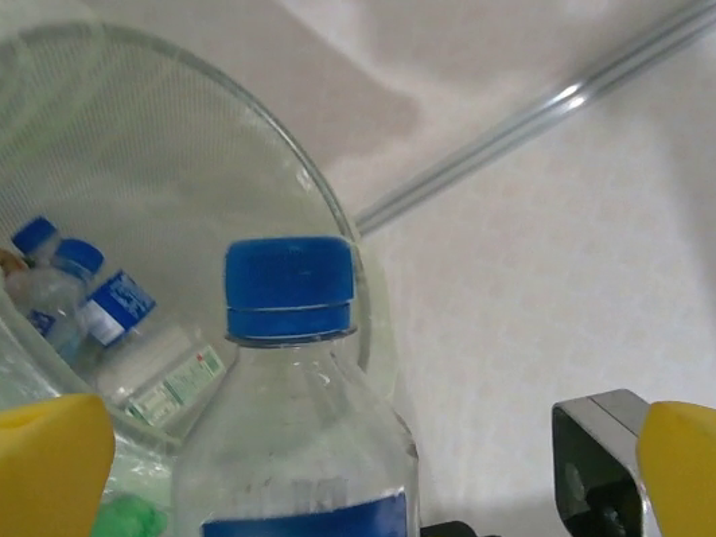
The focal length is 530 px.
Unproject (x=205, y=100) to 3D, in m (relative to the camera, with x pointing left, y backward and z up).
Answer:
(0.107, -0.369, 0.118)

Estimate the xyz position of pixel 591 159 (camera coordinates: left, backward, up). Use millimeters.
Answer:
(-334, -739, 156)

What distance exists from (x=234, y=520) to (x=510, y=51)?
673 mm

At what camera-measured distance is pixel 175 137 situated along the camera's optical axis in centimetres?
38.7

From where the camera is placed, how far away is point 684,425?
81 millimetres

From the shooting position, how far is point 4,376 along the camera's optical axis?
0.190 meters

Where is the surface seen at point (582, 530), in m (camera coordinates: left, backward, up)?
(-0.065, -0.152, -0.076)

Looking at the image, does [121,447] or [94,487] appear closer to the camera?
[94,487]

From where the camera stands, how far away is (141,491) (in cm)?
22.5

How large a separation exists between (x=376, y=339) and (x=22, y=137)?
0.255 metres

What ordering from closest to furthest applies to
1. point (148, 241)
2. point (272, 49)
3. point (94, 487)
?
point (94, 487), point (148, 241), point (272, 49)

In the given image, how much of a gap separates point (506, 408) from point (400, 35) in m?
0.523

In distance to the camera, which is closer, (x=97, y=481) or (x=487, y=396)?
(x=97, y=481)

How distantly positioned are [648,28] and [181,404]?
2.357ft

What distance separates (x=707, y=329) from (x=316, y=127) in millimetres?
548

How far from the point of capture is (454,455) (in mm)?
798

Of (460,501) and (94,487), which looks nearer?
(94,487)

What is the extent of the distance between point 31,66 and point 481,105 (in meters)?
0.604

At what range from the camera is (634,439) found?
0.130 m

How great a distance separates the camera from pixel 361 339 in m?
0.362

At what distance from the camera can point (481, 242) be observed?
0.826m

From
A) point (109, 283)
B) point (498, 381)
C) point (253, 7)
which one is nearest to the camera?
point (109, 283)

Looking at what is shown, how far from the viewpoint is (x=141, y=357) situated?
1.297 feet
